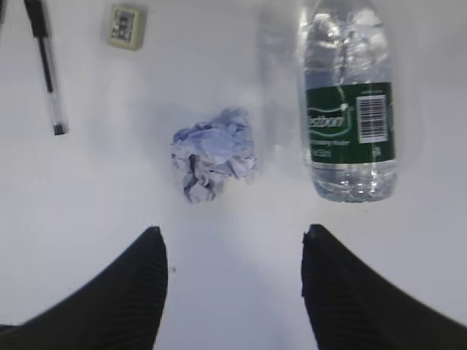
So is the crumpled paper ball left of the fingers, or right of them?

left

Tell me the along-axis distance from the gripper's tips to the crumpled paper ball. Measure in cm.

11.9 cm

